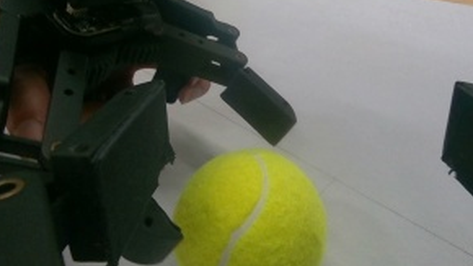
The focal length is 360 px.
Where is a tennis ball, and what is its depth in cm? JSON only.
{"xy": [248, 216], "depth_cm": 13.2}
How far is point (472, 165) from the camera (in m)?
0.086
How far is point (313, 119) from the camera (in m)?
0.267
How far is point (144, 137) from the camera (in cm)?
7.9
